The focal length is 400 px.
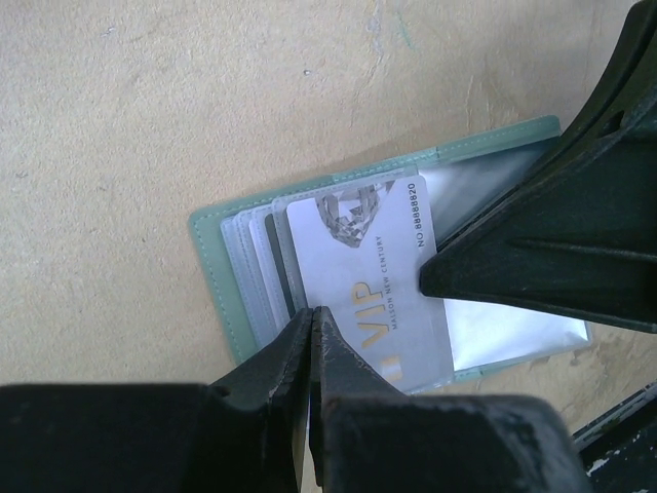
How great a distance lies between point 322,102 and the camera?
0.535 feet

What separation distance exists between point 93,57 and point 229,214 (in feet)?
0.232

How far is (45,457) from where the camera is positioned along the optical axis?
0.029 metres

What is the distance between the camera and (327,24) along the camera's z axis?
161 mm

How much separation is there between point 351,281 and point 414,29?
11.3cm

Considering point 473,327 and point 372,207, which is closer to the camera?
point 372,207

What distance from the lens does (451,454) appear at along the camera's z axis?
0.097 ft

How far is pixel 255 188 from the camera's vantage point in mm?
158

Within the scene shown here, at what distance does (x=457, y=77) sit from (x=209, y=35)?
108mm

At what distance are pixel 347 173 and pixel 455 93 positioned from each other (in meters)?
0.064

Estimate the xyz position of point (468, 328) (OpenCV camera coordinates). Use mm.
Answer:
(59, 34, 175)

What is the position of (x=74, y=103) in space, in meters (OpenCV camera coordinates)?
(-0.090, -0.051, 0.137)

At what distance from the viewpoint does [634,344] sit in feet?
0.765

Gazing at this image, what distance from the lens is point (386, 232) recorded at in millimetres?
155

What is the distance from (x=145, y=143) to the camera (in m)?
0.145

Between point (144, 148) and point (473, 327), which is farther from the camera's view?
point (473, 327)

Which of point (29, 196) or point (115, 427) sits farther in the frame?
point (29, 196)

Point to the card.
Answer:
(370, 298)
